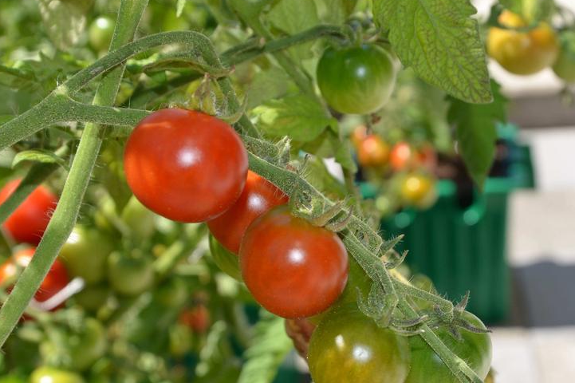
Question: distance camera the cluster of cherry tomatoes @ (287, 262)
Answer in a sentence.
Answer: The distance from the camera to the cluster of cherry tomatoes @ (287, 262) comes out to 310mm.

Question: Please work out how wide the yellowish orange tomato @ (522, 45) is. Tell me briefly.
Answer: In reality, the yellowish orange tomato @ (522, 45) is 27mm wide.

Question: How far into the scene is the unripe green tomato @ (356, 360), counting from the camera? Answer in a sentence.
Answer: From where the picture was taken, the unripe green tomato @ (356, 360) is about 315mm away.

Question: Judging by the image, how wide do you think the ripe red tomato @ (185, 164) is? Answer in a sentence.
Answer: The width across the ripe red tomato @ (185, 164) works out to 30mm.

